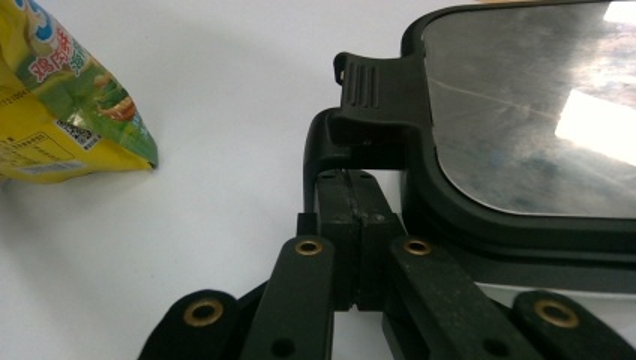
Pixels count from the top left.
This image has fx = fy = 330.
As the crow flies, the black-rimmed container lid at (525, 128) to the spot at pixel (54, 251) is twenty-one centimetres.
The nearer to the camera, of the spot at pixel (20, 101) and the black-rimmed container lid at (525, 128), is the black-rimmed container lid at (525, 128).
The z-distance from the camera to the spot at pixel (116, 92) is seventeen centimetres.
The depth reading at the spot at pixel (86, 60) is fifteen centimetres.
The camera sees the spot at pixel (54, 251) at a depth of sixteen centimetres.
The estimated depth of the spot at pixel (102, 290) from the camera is fifteen centimetres.
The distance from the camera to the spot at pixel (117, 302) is fourteen centimetres.
